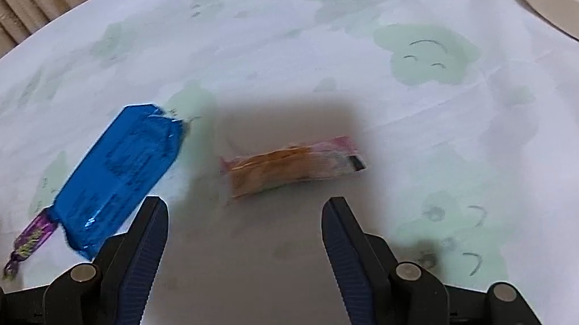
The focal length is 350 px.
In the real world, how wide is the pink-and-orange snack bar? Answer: Edge to edge, the pink-and-orange snack bar spans 1.7 centimetres.
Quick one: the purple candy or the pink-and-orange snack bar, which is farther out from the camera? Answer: Of the pink-and-orange snack bar and the purple candy, the camera is farther from the purple candy.
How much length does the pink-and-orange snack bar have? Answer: Lengthwise, the pink-and-orange snack bar comes in at around 6.0 centimetres.
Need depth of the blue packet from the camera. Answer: In camera coordinates, the blue packet has a depth of 17.8 centimetres.
